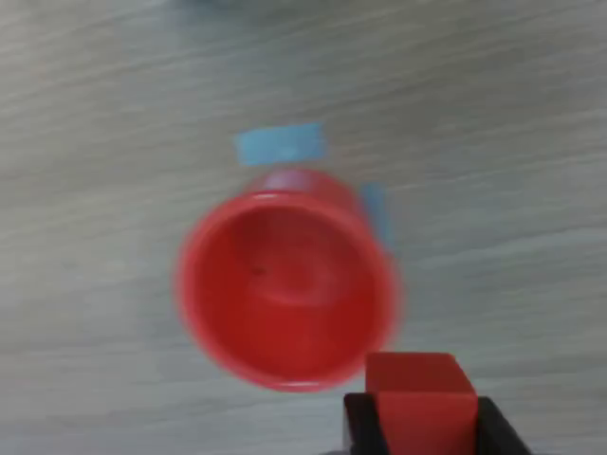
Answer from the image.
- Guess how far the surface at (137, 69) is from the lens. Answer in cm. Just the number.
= 29.2
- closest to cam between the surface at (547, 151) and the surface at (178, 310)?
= surface at (547, 151)
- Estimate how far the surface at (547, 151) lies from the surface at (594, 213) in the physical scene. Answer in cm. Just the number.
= 4.1
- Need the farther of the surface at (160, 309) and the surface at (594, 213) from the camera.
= surface at (160, 309)
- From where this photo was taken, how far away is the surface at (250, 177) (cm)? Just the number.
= 30.5
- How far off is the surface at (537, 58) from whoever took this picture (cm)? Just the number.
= 27.0
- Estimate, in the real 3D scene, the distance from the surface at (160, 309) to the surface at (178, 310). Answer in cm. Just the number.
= 1.1
